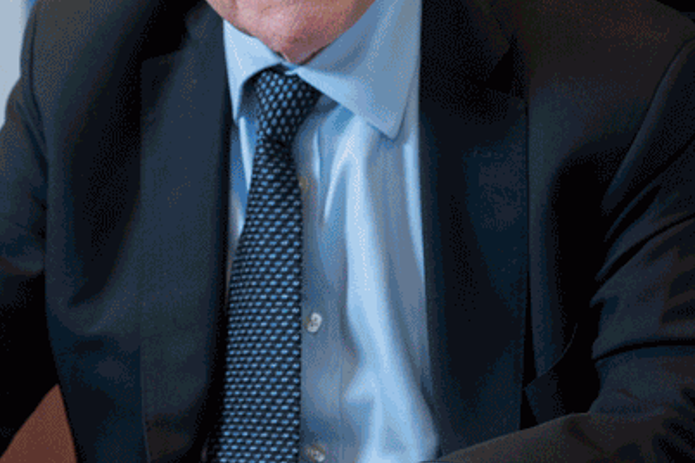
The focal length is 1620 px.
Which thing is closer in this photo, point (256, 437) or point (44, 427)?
point (256, 437)

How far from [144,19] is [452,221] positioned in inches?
13.2

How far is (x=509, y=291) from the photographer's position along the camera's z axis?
123 cm

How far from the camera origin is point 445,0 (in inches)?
51.5

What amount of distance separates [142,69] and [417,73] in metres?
0.24

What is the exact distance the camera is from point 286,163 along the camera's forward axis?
1278 millimetres

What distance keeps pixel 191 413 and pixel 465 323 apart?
219mm

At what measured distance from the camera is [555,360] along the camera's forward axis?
1213 mm

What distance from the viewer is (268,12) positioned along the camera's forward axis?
1.25 metres

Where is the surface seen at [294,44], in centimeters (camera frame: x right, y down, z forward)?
(-4, -15, 126)

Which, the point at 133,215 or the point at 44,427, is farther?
the point at 44,427

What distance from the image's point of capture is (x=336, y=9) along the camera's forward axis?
1.25 metres

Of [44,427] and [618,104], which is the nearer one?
[618,104]

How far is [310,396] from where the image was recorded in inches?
50.6

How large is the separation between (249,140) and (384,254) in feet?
0.48

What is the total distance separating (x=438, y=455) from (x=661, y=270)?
0.80 ft

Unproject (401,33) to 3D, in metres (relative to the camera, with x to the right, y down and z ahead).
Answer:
(0.04, -0.16, 1.30)

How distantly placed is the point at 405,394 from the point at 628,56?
1.04 feet

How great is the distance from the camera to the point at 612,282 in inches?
46.7

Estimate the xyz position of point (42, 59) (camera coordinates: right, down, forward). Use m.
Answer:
(-0.26, -0.15, 1.39)

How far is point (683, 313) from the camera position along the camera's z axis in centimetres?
113
